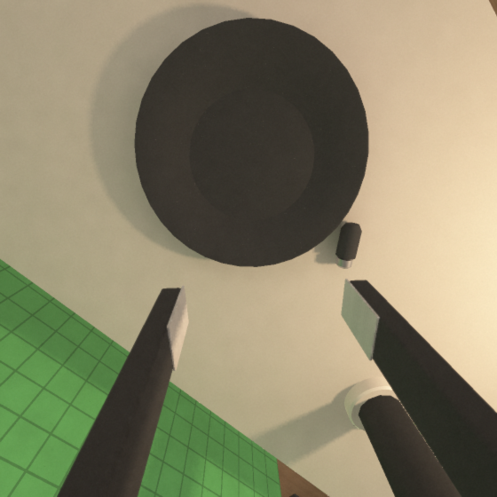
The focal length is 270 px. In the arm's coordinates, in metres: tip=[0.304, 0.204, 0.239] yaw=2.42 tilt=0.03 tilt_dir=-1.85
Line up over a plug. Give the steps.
Plug: pixel (348, 244)
Spot straight below the gripper: (248, 205)
Error right in the picture ≈ 0.112 m
Error up in the picture ≈ -0.044 m
Picture right, in the arm's axes = (cos(yaw), sin(yaw)) = (cos(2.42), sin(2.42)) = (-0.751, 0.661)
Picture up, in the arm's axes = (-sin(yaw), cos(yaw)) = (-0.661, -0.751)
Move = error right × picture right + error up × picture up = 0.112 × (-0.751, 0.661) + (-0.044) × (-0.661, -0.751) = (-0.055, 0.107) m
Goal = tip + move = (0.304, 0.204) + (-0.055, 0.107) = (0.249, 0.311) m
Distance to move = √((-0.055)² + 0.107²) = 0.120 m
Already lined up (within 0.02 m)? 0.120 ≥ 0.02, so no
